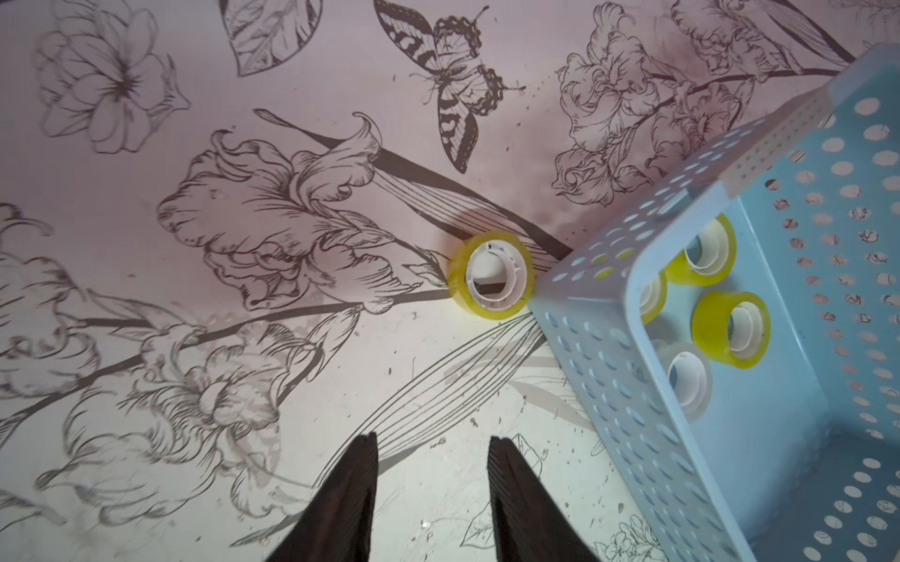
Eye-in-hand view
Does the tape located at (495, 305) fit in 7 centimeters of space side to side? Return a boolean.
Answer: true
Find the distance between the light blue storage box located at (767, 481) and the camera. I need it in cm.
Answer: 24.4
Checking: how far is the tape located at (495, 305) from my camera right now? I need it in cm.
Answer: 17.2
